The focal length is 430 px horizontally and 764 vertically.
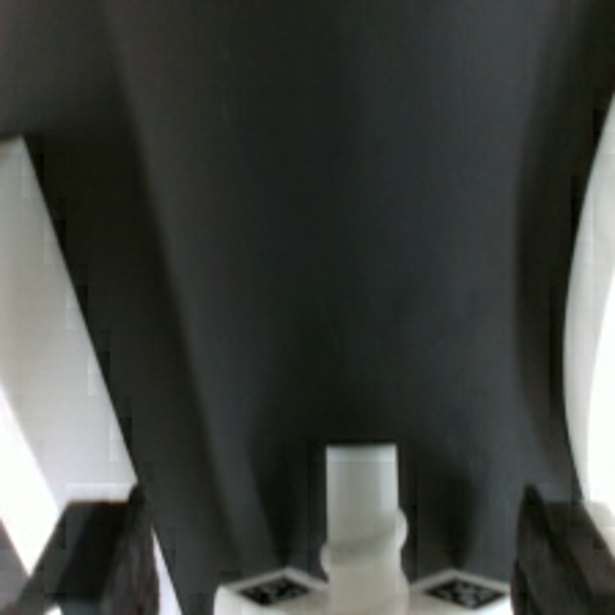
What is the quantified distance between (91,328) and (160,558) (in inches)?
2.69

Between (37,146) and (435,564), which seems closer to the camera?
(37,146)

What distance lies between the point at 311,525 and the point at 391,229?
7.8cm

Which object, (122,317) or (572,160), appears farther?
(122,317)

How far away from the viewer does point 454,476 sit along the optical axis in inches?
5.98

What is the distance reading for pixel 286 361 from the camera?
14.2 centimetres

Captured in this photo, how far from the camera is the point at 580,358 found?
0.117 m

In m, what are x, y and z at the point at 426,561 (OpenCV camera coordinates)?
(0.044, 0.056, 0.168)

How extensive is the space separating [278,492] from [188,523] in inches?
1.55

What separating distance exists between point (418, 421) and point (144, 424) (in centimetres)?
9.7

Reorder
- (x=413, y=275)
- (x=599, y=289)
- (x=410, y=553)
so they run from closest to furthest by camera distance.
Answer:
(x=599, y=289)
(x=413, y=275)
(x=410, y=553)

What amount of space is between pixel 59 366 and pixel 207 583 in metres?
0.085

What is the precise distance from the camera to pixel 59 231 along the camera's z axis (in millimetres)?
132

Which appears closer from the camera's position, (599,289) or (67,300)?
(599,289)

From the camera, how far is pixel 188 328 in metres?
0.141

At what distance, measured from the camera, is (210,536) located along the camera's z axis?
0.574ft

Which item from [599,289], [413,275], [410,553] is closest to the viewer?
[599,289]

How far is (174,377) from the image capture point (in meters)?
0.149

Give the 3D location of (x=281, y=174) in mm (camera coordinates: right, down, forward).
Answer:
(-8, -20, 120)

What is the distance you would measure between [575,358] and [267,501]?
4.15 inches

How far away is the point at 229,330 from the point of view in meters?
0.140

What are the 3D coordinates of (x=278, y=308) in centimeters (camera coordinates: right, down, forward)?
(-1.0, 0.1, 13.5)

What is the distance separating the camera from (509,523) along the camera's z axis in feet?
0.515
